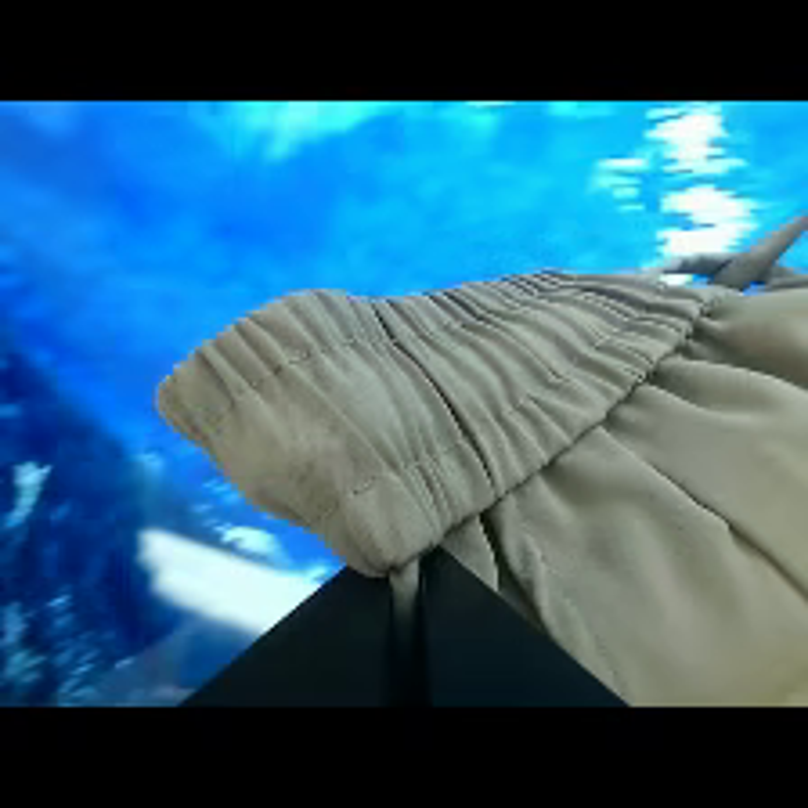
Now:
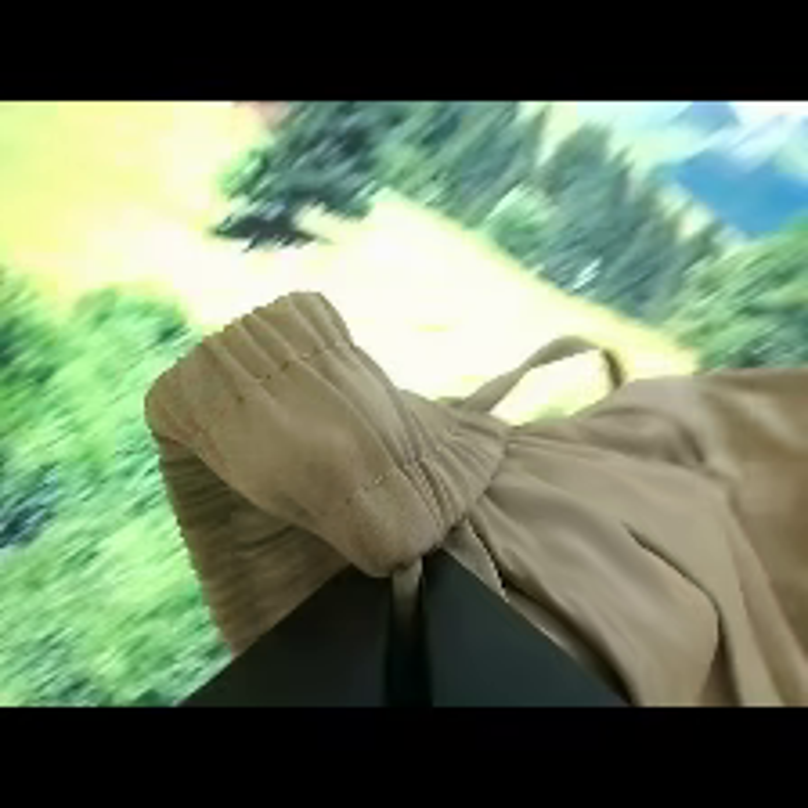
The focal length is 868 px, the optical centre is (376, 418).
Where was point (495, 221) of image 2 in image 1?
out of view
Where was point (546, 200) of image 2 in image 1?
out of view
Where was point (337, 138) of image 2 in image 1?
out of view
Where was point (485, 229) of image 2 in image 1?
out of view
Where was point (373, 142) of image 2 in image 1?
out of view
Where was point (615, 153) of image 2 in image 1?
out of view
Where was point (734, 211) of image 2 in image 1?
out of view
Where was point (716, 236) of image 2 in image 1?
out of view
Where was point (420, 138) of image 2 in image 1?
out of view
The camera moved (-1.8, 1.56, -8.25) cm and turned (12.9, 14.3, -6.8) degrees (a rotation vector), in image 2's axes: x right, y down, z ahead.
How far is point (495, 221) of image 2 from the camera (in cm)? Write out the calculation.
In image 1: out of view, so can't triangulate
Depth by eye ≈ 41.9 cm
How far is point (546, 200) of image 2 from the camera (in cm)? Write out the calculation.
In image 1: out of view, so can't triangulate
Depth by eye ≈ 42.0 cm
